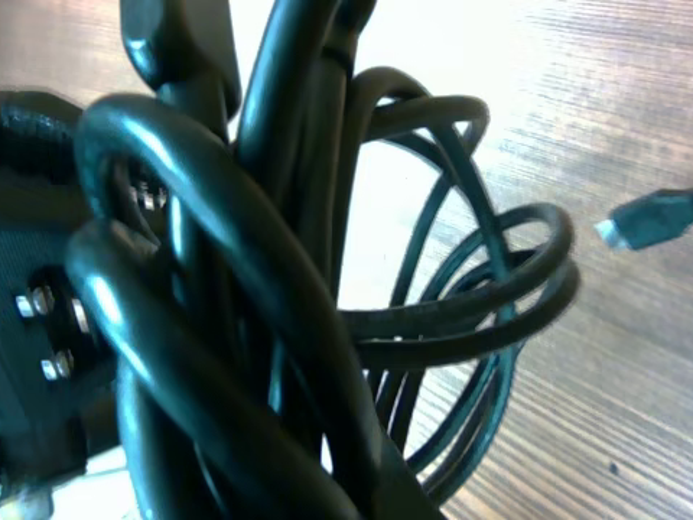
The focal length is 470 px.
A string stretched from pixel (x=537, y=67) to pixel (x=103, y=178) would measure 10 inches.
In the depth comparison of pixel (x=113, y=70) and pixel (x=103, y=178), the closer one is pixel (x=103, y=178).
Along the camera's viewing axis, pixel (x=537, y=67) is 10 inches out.
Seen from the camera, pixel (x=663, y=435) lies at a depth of 10 inches.
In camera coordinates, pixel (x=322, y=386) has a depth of 3 inches.
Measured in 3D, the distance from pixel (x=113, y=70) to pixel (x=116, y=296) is 20 inches.
